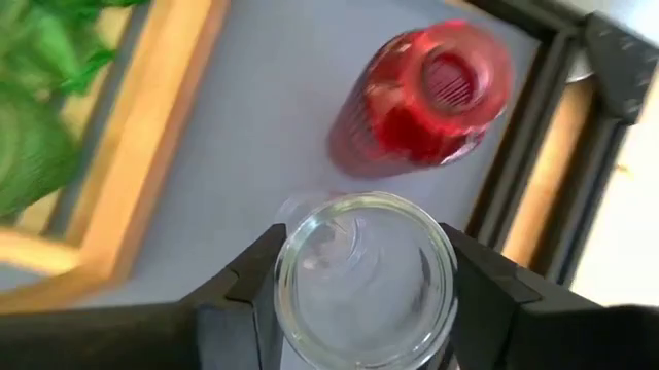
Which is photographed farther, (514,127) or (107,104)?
(514,127)

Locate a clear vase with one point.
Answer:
[359,278]

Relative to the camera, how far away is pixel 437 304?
8.9cm

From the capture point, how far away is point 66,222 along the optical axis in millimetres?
204

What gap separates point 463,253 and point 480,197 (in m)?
0.172

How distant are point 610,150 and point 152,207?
1.058 ft

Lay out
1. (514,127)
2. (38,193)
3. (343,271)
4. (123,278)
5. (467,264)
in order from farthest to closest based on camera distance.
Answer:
(514,127) > (123,278) > (38,193) > (343,271) > (467,264)

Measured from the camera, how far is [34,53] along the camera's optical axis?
195 mm

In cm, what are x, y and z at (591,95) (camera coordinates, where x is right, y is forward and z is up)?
(19.8, 25.0, 6.9)

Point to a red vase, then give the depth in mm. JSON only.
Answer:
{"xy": [427, 93], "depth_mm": 102}

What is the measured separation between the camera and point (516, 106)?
243mm

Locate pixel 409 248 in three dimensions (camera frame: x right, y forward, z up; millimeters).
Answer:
(23, 95, -18)

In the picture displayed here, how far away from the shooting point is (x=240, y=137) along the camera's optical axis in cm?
22.3

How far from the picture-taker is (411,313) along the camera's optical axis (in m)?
0.092

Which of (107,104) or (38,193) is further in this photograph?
(107,104)

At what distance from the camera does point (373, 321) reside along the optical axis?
0.093 meters

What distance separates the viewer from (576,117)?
9.81 inches

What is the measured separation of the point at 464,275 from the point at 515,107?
0.689 ft

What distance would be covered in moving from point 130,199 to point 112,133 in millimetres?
53
